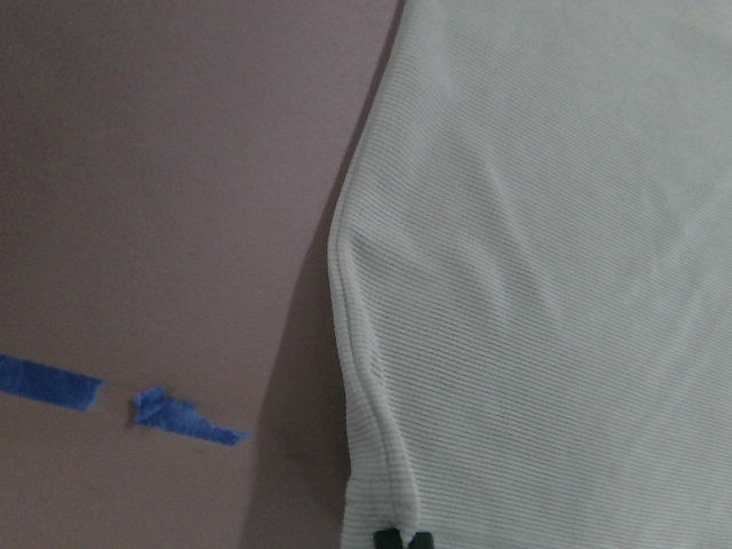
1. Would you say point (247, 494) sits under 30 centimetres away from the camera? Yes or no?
yes
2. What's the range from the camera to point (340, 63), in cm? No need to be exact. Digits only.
20
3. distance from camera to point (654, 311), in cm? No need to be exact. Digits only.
26
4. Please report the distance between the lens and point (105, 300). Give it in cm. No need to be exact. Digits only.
16
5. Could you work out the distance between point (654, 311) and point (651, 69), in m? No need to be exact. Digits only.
0.13
